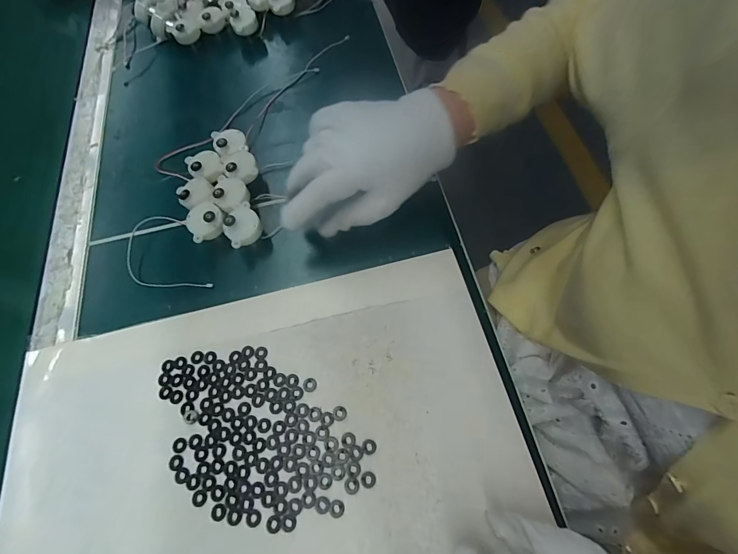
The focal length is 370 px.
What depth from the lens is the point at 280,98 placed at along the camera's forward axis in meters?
0.417

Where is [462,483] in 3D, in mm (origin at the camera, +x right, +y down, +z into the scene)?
(63, 140, 247)

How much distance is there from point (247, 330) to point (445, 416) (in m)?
0.174

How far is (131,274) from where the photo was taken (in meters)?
0.337

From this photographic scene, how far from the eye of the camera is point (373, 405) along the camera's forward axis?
0.277 meters

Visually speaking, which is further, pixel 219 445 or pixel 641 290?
pixel 219 445

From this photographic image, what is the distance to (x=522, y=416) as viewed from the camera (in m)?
0.264

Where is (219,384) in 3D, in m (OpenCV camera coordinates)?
(-0.120, 0.086, 0.292)

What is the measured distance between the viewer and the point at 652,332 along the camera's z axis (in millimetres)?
229

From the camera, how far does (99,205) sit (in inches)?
14.95

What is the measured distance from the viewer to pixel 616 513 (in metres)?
0.347

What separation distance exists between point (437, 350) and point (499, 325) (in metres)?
0.145

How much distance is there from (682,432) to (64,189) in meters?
0.578

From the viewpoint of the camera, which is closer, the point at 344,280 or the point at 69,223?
the point at 344,280

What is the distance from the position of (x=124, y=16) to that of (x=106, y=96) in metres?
0.149

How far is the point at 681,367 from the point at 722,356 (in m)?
0.023

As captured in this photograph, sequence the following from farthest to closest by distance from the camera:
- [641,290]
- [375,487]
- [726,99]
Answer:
[375,487] > [641,290] > [726,99]

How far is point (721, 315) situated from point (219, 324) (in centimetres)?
33.8

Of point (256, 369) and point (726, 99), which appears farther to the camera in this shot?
point (256, 369)

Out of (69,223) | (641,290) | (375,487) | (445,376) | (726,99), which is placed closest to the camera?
(726,99)

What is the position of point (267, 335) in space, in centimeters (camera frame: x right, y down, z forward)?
(-8.5, 4.9, 30.6)

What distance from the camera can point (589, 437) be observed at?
353 mm

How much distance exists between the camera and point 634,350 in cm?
24.2
